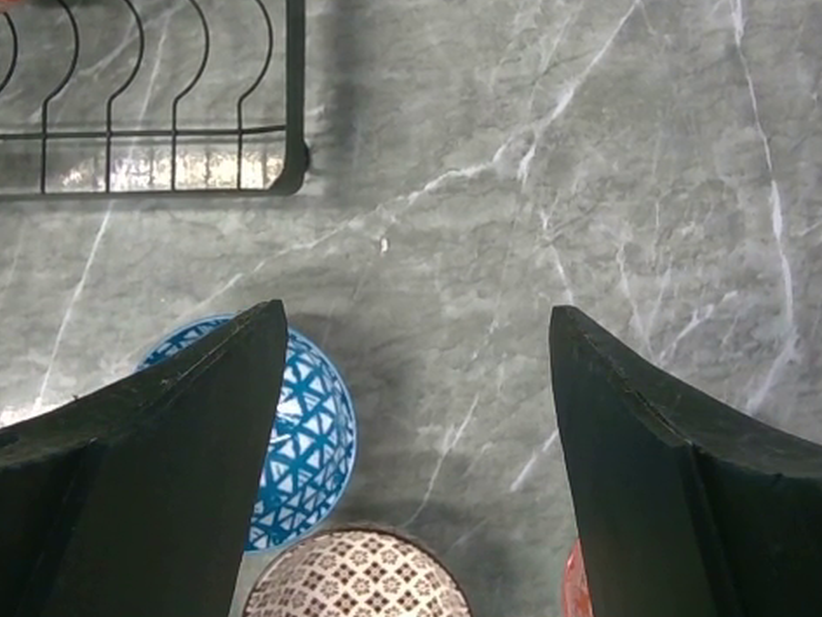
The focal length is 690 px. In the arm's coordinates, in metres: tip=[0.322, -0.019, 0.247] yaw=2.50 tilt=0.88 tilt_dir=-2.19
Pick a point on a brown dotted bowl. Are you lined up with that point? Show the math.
Brown dotted bowl: at (357, 591)
Where the gripper would land, going straight down: (445, 269)
Gap right in the picture ≈ -0.043 m
Gap up in the picture ≈ -0.163 m
Picture right, in the arm's axes = (cos(yaw), sin(yaw)) = (cos(2.50), sin(2.50)) = (-0.801, 0.598)
Picture up, in the arm's axes = (-sin(yaw), cos(yaw)) = (-0.598, -0.801)
Move = gap right × picture right + gap up × picture up = -0.043 × (-0.801, 0.598) + (-0.163) × (-0.598, -0.801) = (0.132, 0.105) m
New position = tip + move = (0.322, -0.019) + (0.132, 0.105) = (0.454, 0.086) m
Length of the move = √(0.132² + 0.105²) = 0.169 m
Lined up (within 0.02 m)? 0.169 ≥ 0.02, so no
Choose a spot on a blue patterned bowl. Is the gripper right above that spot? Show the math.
Blue patterned bowl: at (310, 455)
Where the gripper would land, going straight down: (445, 269)
Gap right in the picture ≈ -0.072 m
Gap up in the picture ≈ -0.100 m
Picture right, in the arm's axes = (cos(yaw), sin(yaw)) = (cos(2.50), sin(2.50)) = (-0.801, 0.598)
Picture up, in the arm's axes = (-sin(yaw), cos(yaw)) = (-0.598, -0.801)
Move = gap right × picture right + gap up × picture up = -0.072 × (-0.801, 0.598) + (-0.100) × (-0.598, -0.801) = (0.117, 0.037) m
New position = tip + move = (0.322, -0.019) + (0.117, 0.037) = (0.439, 0.018) m
Length of the move = √(0.117² + 0.037²) = 0.123 m
Lined up (within 0.02 m)? 0.123 ≥ 0.02, so no
